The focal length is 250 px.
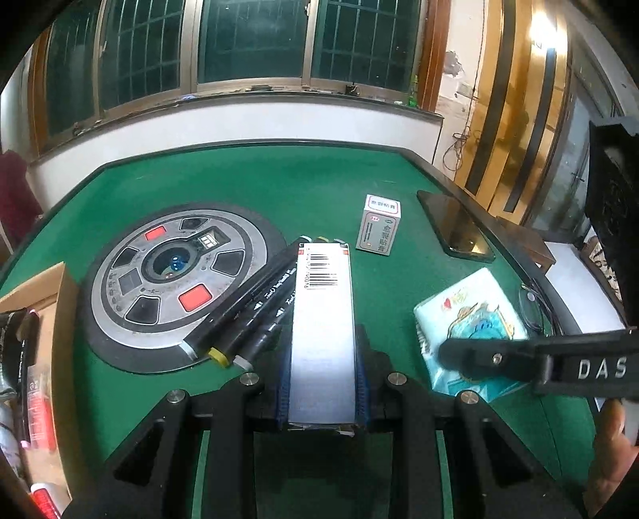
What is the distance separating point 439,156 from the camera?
1.159 m

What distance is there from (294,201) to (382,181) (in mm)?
174

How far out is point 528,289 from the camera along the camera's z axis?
208mm

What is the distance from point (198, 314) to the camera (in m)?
0.167

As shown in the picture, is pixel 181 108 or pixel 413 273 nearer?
pixel 413 273

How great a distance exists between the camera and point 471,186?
1.146 metres

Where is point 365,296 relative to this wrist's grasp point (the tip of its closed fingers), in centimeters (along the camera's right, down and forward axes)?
(3.6, -1.4, 6.5)

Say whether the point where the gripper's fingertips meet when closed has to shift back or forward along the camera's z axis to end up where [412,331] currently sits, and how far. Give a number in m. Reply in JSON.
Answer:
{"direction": "forward", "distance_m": 0.042}

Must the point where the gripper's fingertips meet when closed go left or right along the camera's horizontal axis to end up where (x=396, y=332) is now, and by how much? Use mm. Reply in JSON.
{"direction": "right", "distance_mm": 56}

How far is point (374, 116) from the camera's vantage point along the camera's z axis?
1.002 metres

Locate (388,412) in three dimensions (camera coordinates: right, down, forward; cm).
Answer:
(2.1, 4.4, 6.5)

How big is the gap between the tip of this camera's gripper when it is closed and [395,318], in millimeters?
77

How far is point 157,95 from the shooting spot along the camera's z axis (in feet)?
2.697

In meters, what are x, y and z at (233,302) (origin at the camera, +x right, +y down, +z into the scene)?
(-0.063, 0.022, 0.165)

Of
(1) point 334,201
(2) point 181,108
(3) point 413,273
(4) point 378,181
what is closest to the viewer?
(3) point 413,273

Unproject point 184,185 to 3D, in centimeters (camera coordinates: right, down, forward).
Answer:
(-21.9, -13.9, 33.2)

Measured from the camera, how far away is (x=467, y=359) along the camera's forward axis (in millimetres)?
93

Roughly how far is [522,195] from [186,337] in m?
1.613

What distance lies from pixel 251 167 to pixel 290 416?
1.331 feet

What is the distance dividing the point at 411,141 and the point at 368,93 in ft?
1.106

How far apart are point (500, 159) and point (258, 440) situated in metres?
1.471

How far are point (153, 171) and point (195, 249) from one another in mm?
320

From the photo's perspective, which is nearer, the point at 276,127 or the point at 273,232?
the point at 273,232

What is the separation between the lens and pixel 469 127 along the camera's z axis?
1.035m

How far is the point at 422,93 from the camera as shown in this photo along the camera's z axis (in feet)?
3.069

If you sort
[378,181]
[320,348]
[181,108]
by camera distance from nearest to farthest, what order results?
[320,348]
[378,181]
[181,108]
